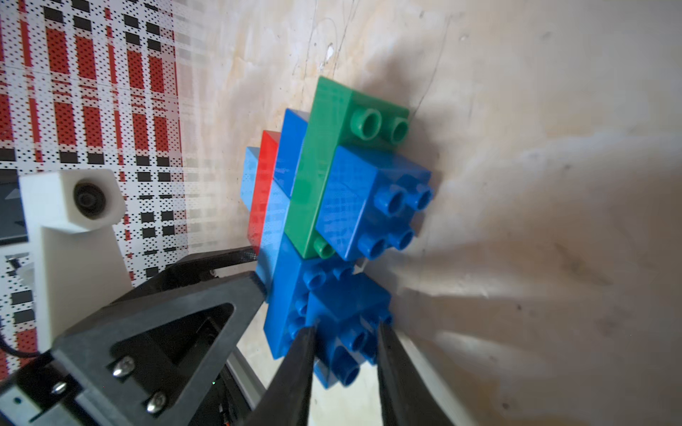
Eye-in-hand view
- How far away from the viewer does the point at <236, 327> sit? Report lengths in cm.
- About 12.2 cm.
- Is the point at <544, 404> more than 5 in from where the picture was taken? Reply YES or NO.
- NO
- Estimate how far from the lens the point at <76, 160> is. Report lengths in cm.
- Somewhere near 44.1 cm.
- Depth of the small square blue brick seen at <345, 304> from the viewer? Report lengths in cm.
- Around 9.1 cm.
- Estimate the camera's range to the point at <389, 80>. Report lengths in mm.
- 100 mm from the camera.
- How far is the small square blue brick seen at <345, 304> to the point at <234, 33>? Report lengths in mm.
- About 265 mm.
